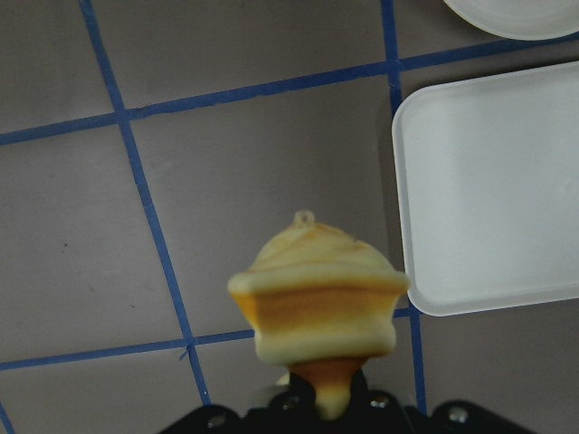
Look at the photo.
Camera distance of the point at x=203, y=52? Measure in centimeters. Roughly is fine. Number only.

35

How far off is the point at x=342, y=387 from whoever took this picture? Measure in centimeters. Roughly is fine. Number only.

13

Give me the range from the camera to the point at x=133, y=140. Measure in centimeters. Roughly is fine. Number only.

37

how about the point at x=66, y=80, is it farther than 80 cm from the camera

nope

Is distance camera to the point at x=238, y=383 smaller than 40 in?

yep

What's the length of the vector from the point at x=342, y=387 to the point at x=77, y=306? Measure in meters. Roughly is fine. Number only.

0.39

